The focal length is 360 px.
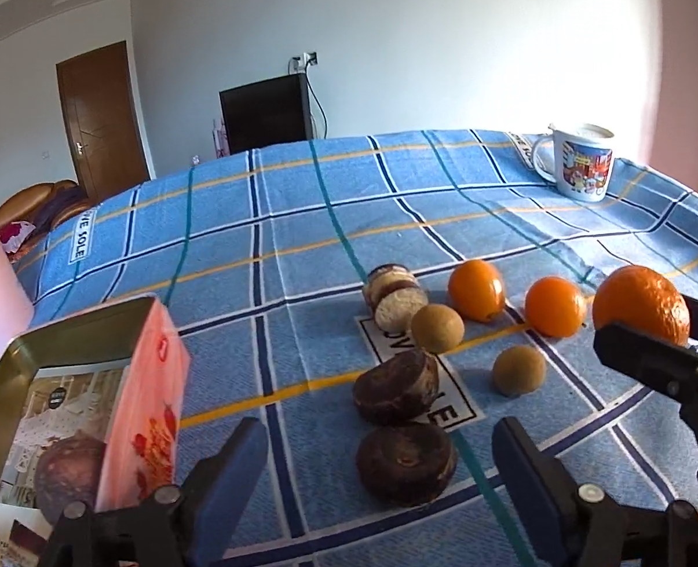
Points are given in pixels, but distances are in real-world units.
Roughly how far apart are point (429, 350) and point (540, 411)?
6.7 cm

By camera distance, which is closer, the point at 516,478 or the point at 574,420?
the point at 516,478

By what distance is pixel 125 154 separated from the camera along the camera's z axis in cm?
339.3

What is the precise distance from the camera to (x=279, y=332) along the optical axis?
0.211 m

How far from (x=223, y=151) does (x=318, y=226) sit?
219.6 centimetres

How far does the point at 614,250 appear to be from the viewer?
268 mm

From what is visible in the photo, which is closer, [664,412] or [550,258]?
[664,412]

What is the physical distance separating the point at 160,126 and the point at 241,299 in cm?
385.4

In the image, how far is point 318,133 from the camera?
5.489ft

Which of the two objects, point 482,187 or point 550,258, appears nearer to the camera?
point 550,258

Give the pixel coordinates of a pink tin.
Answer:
[71, 408]

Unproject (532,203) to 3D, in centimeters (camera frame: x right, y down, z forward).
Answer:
(20.7, -9.8, 36.2)

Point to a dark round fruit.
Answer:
(405, 463)

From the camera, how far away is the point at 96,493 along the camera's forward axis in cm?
8.6

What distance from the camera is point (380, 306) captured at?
191 mm

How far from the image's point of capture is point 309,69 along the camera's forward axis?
153.5 cm

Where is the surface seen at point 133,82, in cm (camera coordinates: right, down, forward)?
(-253.7, -242.6, 308.8)

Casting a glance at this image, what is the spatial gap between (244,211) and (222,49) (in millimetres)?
2278

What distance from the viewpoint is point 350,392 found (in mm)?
167
